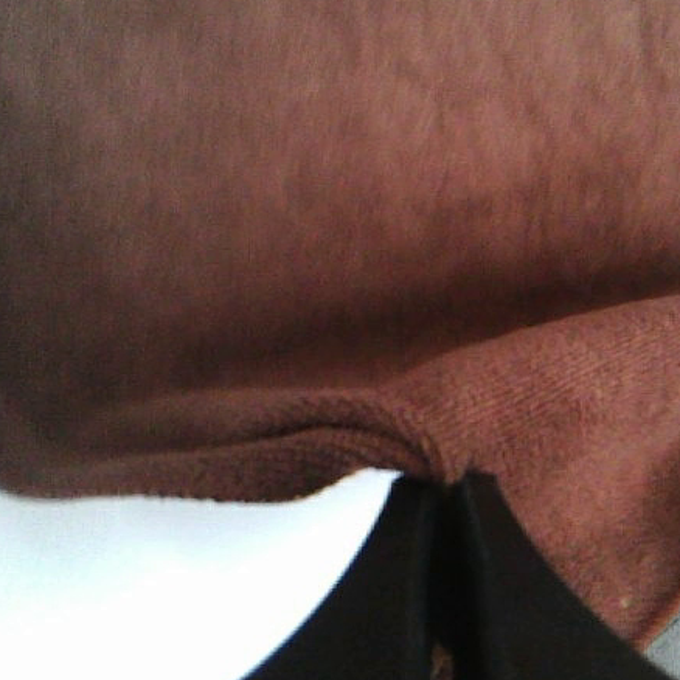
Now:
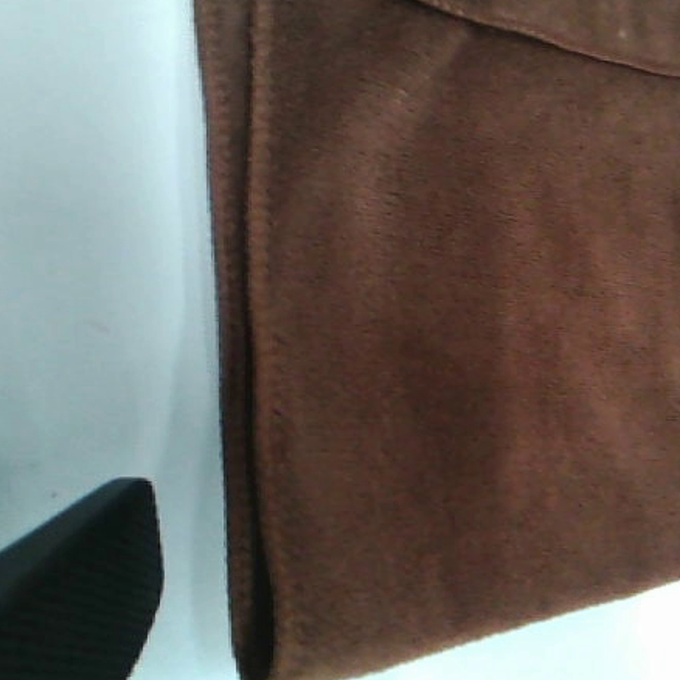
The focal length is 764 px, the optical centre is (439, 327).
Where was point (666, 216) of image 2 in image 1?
out of view
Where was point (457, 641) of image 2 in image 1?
out of view
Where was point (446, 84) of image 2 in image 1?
out of view
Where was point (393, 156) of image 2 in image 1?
out of view
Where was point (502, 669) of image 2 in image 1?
out of view
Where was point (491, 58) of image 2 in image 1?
out of view
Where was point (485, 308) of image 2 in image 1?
out of view
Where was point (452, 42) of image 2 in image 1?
out of view
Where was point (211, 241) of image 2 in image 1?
out of view
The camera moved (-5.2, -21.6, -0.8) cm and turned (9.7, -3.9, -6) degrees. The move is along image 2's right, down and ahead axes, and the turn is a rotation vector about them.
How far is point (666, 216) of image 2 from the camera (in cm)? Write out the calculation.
Same point in image 1: out of view, so can't triangulate
Estimated depth ≈ 23.7 cm
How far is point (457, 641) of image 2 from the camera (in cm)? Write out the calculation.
Same point in image 1: out of view, so can't triangulate
Estimated depth ≈ 18.5 cm
